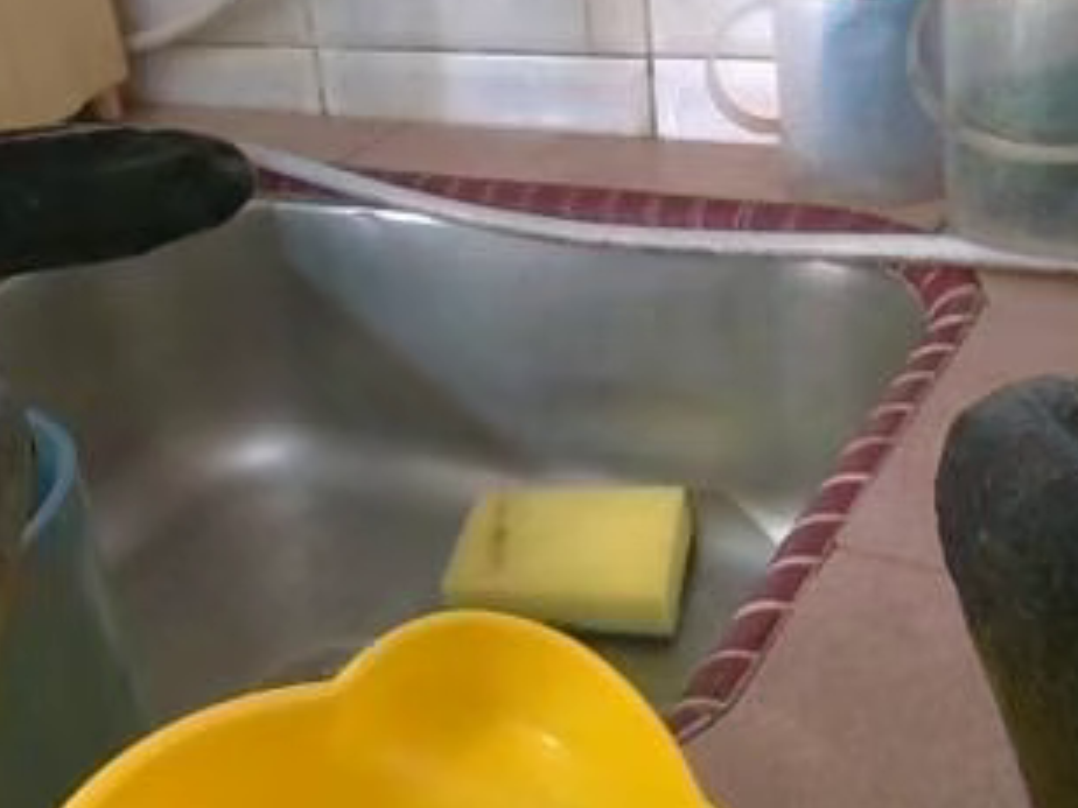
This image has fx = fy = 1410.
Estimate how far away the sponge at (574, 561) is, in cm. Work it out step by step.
True size ≈ 9.7 cm
Edges: (453, 561), (684, 561)
Size in pixels = 684 - 453 = 231 px
Depth = focal length * true size / size in pixels = 1410 * 9.7 / 231 = 59.2 cm
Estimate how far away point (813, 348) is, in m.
0.520
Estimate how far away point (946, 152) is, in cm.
46.4
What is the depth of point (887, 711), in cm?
29.1
